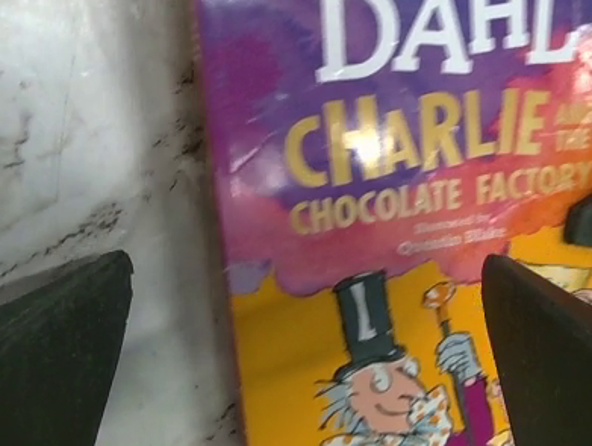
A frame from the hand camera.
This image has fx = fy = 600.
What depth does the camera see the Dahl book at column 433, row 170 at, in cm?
16.1 cm
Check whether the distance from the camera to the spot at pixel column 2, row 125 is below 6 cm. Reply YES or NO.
NO
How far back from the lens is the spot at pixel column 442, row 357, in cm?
18.1 cm
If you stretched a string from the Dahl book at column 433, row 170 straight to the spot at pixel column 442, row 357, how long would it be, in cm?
5.9 cm
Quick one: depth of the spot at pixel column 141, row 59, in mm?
152 mm
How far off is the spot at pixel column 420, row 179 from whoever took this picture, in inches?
6.3 in
